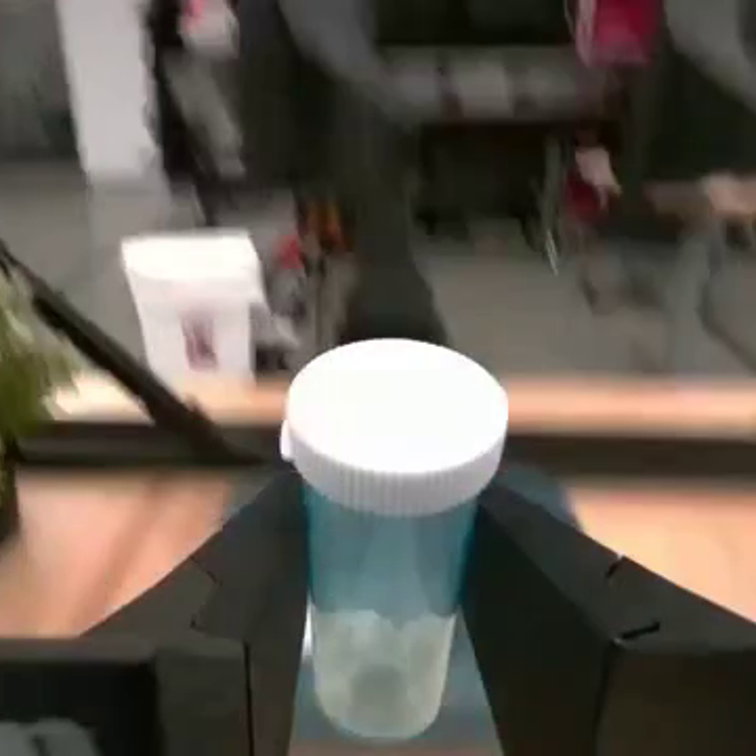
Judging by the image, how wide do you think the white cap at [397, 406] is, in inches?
0.9 in
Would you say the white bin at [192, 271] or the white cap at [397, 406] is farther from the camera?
The white bin
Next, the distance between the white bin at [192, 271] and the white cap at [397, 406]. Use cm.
218.0 cm
